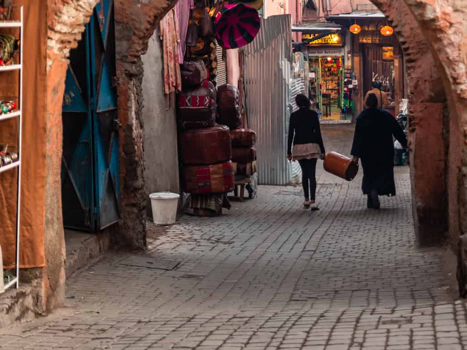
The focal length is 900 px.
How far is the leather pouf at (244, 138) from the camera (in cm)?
1307.0
